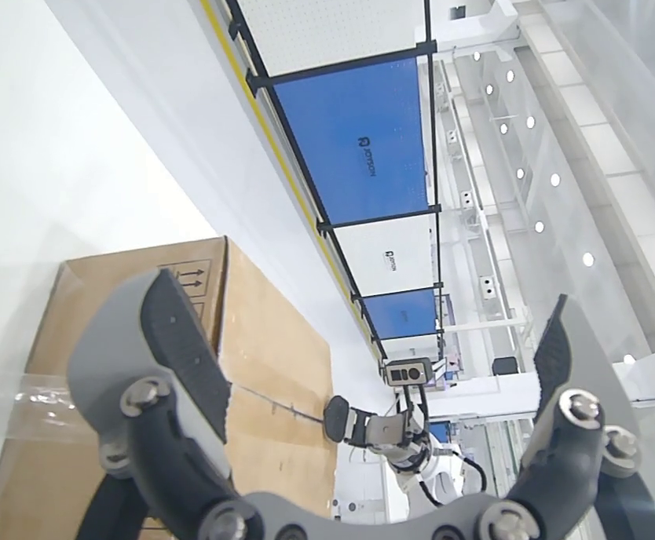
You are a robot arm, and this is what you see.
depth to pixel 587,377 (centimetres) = 8
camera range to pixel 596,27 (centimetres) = 525
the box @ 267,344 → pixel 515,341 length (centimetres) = 714
